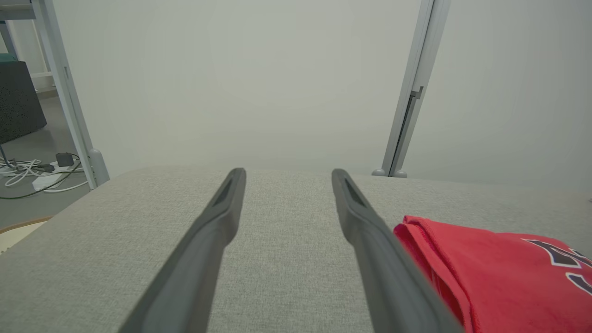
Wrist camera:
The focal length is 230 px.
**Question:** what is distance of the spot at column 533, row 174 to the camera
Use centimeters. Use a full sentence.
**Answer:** Along the camera's viewing axis, the spot at column 533, row 174 is 71.7 cm out.

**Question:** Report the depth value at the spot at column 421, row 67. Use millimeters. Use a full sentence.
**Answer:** The spot at column 421, row 67 is at a depth of 609 mm.

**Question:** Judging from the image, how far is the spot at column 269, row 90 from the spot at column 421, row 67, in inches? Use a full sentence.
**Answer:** In the real scene, the spot at column 269, row 90 and the spot at column 421, row 67 are separated by 16.7 in, point to point.

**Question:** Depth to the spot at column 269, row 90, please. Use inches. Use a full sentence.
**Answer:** The spot at column 269, row 90 sits 26.0 in from the camera.

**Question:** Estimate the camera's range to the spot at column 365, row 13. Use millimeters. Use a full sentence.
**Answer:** From the viewpoint of this photo, the spot at column 365, row 13 is 563 mm away.

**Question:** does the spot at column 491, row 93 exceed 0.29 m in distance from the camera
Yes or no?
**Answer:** Yes.

